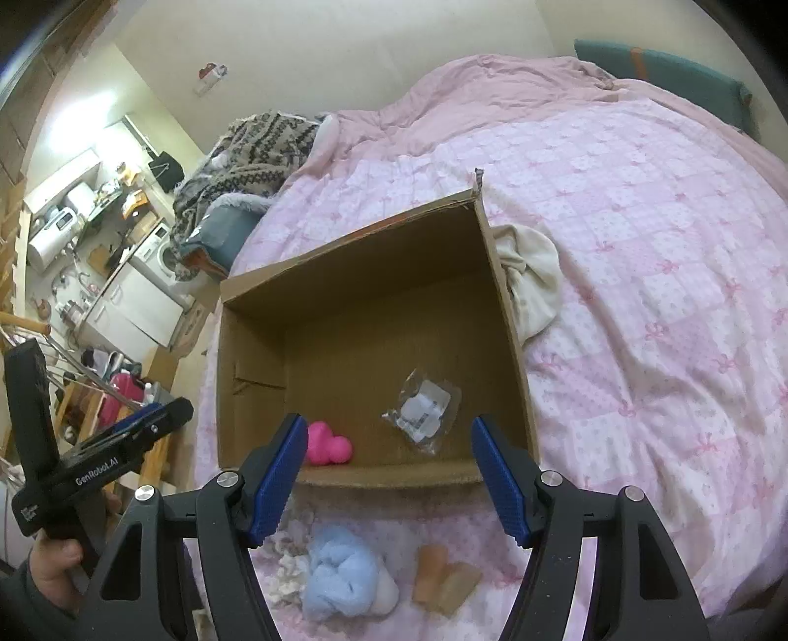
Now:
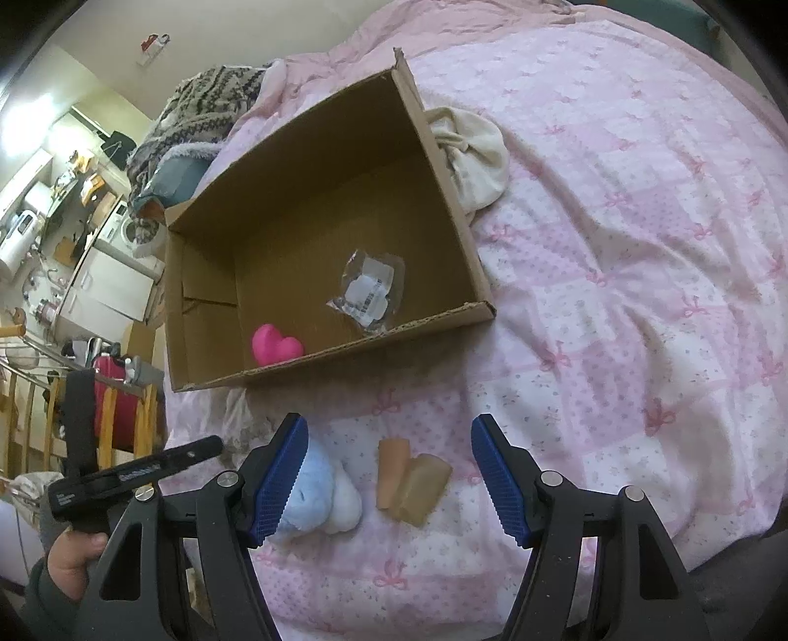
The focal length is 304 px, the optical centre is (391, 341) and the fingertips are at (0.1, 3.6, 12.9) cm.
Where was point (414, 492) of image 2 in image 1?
[450, 594]
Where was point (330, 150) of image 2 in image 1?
[399, 264]
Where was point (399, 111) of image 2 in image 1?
[476, 240]
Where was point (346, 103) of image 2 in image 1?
[424, 224]
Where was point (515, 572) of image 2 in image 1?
out of view
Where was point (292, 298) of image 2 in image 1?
[345, 398]
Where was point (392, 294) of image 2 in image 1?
[445, 416]
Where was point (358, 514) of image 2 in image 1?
[394, 602]
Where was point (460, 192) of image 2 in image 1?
[516, 320]
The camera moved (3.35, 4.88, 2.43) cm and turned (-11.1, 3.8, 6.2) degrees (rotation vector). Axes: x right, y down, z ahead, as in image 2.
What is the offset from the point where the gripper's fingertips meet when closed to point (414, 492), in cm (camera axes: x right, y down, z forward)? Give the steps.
Match in image 1: (450, 594)
Lens distortion: too large to triangulate
Depth by eye ≈ 16.9 cm
Right of the camera ≈ 1.4 cm
Down from the camera ≈ 9.2 cm
Offset = (right, down, depth) - fingertips = (1.4, 9.2, 16.9) - (0.1, 3.6, 12.9) = (1.3, 5.6, 4.0) cm
Between the fingers? no
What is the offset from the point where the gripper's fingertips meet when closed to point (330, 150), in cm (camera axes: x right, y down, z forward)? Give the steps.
Match in image 1: (399, 264)
Lens distortion: too large to triangulate
Depth by eye ≈ 22.6 cm
Right of the camera ≈ -5.4 cm
Down from the camera ≈ -16.9 cm
Offset = (right, down, depth) - fingertips = (-5.4, -16.9, 22.6) - (0.1, 3.6, 12.9) = (-5.5, -20.5, 9.7) cm
Between the fingers? no
